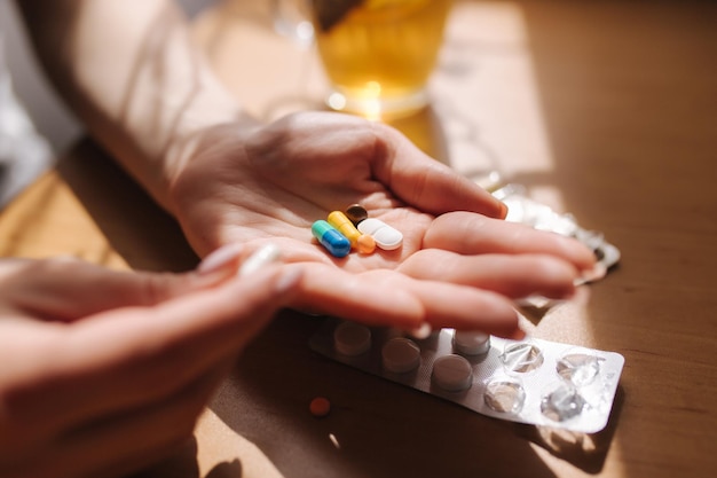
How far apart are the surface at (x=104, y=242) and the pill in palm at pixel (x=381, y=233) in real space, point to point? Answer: My estimate is 5 inches.
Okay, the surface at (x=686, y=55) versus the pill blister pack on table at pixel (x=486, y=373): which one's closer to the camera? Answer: The pill blister pack on table at pixel (x=486, y=373), it seems.
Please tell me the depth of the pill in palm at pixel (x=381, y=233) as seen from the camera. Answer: It's about 16 inches away.
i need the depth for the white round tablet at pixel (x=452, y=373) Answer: About 15 inches.
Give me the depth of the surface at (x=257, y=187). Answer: The surface at (x=257, y=187) sits about 17 inches away.
